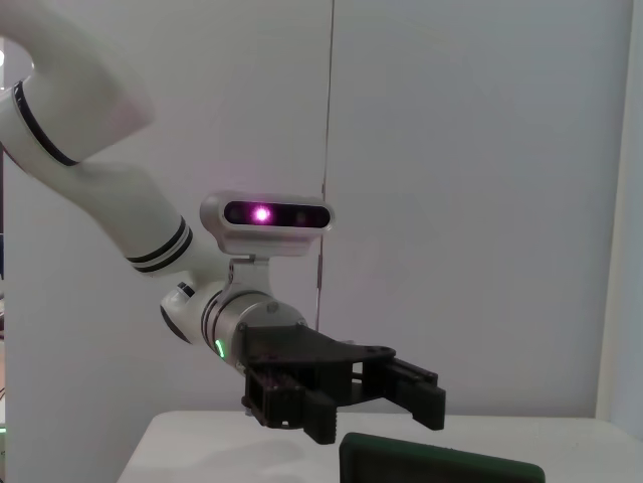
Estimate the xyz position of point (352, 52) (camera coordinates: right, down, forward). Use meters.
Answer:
(0.028, -0.223, 0.715)

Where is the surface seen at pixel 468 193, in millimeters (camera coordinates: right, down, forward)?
(174, -61, 753)

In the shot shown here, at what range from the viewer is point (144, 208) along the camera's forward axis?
1.423 feet

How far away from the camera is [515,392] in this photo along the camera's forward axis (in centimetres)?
79.1

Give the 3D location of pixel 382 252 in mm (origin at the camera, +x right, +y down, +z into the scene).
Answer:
(67, 11, 757)

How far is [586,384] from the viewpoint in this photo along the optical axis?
795mm

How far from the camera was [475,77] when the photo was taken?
72.9 centimetres

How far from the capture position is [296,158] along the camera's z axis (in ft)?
2.406

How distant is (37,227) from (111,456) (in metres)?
0.295

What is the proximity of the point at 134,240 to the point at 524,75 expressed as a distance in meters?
0.515

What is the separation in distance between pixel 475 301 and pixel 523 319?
0.220 feet

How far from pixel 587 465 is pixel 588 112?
0.406 m

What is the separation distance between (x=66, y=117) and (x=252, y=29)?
385 mm

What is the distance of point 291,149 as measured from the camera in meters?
0.731

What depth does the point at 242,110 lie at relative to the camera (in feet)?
2.362

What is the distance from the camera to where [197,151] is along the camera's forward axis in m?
0.724

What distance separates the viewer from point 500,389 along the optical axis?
789mm

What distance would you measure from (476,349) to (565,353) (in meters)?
0.115
